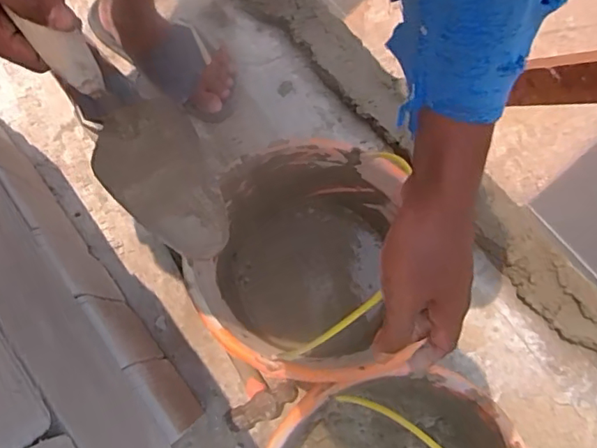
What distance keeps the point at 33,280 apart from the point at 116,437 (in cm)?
18.0

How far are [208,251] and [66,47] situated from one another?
7.27 inches

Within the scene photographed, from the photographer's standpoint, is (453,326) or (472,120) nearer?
(472,120)

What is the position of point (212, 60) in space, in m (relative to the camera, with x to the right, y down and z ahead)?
(-0.143, -0.271, 0.905)

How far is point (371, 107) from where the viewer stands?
0.874 meters

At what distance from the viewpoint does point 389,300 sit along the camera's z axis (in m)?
0.376

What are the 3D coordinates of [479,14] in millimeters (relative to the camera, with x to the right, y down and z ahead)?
(96, -112, 293)

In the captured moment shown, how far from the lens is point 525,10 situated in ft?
0.963

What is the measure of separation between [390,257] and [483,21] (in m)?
0.159

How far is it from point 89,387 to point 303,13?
2.256 ft

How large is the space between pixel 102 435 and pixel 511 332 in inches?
24.14

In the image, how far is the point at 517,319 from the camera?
0.835 meters

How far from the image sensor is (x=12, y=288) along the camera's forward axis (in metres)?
0.485

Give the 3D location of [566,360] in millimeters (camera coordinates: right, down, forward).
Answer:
(398, 203, 823)

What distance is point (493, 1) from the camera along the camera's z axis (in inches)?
11.37

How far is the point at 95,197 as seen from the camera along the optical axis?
0.873m

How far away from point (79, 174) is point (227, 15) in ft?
1.223

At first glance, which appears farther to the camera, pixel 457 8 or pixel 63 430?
pixel 63 430

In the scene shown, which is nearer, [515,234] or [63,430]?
[63,430]

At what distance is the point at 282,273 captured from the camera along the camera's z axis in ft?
2.610

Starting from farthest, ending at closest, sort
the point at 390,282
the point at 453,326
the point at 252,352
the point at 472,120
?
the point at 252,352, the point at 453,326, the point at 390,282, the point at 472,120

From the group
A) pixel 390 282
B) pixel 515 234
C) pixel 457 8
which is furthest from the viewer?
pixel 515 234

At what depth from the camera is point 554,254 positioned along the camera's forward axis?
2.719 ft
